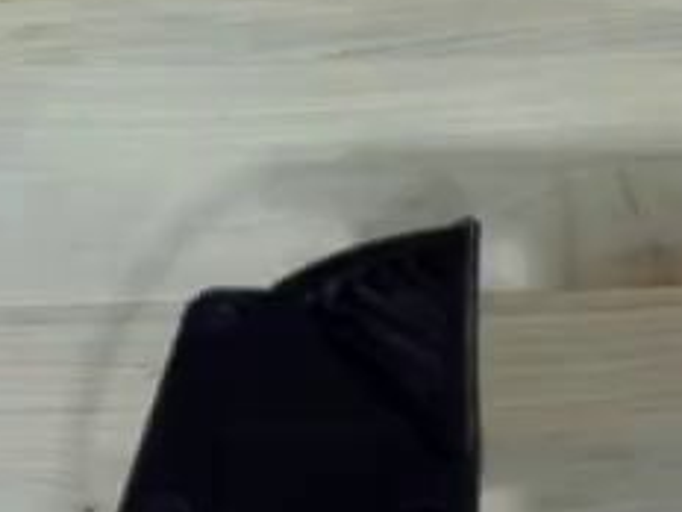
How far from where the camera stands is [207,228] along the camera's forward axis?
1.363 feet

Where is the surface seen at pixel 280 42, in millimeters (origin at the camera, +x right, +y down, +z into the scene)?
(-23, -82, 413)

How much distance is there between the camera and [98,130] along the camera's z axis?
0.421 meters

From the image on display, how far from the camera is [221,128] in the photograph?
1.363ft

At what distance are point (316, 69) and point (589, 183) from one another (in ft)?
0.373

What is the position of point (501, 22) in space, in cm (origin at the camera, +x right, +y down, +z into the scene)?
(6.2, -9.0, 40.4)

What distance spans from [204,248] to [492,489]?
141mm

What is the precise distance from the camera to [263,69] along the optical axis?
0.414m

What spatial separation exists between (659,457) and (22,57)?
285 millimetres

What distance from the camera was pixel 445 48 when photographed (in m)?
0.406

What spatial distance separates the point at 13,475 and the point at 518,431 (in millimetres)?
187

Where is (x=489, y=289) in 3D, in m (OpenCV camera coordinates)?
(0.056, 0.013, 0.402)

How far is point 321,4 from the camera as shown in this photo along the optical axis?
16.21 inches

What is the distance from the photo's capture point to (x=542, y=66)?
402 mm

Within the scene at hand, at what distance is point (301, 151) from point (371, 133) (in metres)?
0.028

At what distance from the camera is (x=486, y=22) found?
1.327ft

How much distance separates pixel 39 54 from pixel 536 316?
0.214 m

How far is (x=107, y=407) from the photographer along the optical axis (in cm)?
41.9
